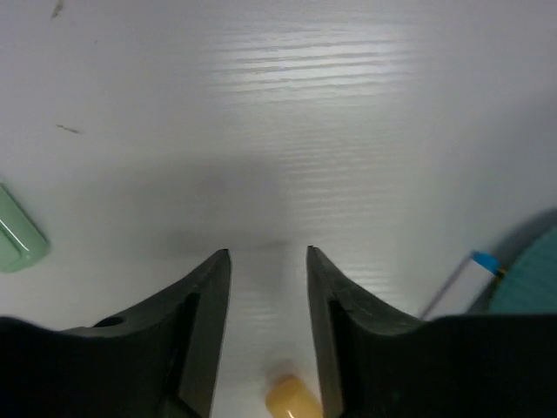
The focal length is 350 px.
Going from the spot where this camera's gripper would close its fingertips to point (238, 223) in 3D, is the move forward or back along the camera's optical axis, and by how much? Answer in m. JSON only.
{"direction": "forward", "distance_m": 0.024}

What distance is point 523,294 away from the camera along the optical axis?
15.2cm

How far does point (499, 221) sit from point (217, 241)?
151mm

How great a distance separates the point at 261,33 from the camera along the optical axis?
0.155 metres

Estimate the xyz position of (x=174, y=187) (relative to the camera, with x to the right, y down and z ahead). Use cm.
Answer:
(-5.1, -1.2, 16.7)

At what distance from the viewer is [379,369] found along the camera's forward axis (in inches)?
1.92

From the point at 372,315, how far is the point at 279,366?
0.135m

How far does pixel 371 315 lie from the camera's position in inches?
3.05

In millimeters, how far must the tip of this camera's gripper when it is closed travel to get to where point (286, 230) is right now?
30

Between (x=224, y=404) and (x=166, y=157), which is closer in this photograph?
(x=166, y=157)

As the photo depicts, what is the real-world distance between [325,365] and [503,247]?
0.148 metres

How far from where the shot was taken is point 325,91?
16.2cm

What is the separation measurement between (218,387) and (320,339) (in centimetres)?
12.4

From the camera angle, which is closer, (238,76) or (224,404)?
(238,76)

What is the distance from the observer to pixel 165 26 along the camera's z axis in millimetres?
151

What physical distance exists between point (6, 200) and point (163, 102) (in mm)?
86

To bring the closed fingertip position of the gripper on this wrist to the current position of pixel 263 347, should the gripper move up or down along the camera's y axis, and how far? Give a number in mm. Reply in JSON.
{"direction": "down", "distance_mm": 56}

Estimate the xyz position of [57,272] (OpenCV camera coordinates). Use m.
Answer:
(-0.112, 0.031, 0.172)

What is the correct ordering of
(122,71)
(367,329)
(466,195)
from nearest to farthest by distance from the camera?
(367,329)
(122,71)
(466,195)

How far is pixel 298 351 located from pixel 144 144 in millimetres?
137

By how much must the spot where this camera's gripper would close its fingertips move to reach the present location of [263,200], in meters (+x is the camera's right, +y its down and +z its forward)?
(-0.003, -0.025, 0.023)

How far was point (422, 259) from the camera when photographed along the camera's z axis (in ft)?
0.610

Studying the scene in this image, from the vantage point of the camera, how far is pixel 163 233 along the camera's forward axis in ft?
0.564

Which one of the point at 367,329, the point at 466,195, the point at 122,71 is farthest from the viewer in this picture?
the point at 466,195

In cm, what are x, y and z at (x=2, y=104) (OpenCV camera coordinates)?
(-12.5, -4.8, 15.3)

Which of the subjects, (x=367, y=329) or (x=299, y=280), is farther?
(x=299, y=280)

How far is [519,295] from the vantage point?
6.08 inches
